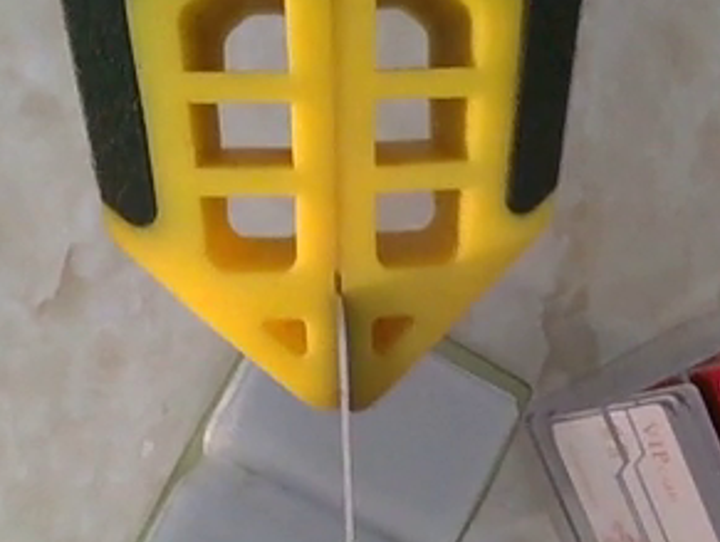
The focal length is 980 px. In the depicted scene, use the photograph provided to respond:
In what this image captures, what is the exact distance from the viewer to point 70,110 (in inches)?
13.62

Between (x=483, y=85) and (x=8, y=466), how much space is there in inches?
10.66

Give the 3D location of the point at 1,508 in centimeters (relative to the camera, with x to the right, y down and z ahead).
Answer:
(-11.6, 7.7, 32.5)

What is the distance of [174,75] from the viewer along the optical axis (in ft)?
0.329

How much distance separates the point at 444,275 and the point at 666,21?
0.347 m

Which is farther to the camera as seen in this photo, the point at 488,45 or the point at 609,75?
the point at 609,75

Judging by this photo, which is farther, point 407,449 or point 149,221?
point 407,449

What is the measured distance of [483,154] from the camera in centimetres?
10.8

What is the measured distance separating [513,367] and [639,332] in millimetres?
59

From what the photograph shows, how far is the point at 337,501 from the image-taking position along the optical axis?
0.346 metres

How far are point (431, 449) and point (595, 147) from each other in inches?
5.76

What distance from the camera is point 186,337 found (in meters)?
0.347

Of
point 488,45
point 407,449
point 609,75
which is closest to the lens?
point 488,45

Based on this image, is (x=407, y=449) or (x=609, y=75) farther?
(x=609, y=75)

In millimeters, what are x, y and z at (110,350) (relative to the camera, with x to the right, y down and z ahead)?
(-84, 27, 340)

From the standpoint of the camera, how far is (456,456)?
1.153 ft

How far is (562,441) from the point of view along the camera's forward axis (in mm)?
368

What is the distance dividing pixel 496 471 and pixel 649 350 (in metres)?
0.086

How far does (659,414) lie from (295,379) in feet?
0.801

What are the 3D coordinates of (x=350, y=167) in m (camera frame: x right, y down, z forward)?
(-0.001, -0.011, 0.106)

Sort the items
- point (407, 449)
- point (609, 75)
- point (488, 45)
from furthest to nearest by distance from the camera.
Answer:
point (609, 75), point (407, 449), point (488, 45)

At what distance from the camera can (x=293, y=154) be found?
10.8 cm

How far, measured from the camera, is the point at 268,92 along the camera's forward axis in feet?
0.331
